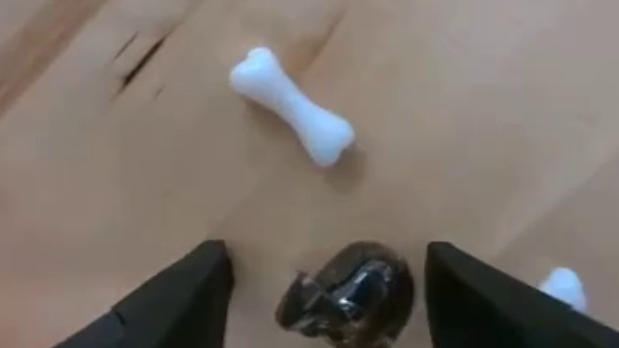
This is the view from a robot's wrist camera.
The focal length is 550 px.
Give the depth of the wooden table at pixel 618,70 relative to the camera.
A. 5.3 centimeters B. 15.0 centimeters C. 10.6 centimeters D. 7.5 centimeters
C

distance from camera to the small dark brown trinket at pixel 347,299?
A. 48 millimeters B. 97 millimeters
B

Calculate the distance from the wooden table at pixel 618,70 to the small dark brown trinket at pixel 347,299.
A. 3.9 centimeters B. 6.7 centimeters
B

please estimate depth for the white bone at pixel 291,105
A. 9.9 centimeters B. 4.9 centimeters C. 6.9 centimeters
A

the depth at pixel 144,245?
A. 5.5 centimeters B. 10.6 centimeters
B

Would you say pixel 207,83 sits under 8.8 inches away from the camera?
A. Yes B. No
A

